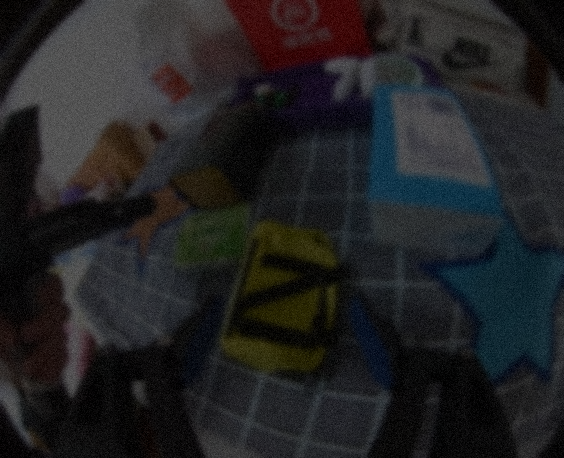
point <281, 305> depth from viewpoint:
13.9 cm
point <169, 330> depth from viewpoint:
17.6 cm
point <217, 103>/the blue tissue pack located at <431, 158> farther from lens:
point <217, 103>
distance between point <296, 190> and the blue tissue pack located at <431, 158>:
12.8 cm
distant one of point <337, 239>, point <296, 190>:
point <296, 190>
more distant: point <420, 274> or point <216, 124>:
point <216, 124>
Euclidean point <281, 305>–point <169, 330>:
12.6 cm
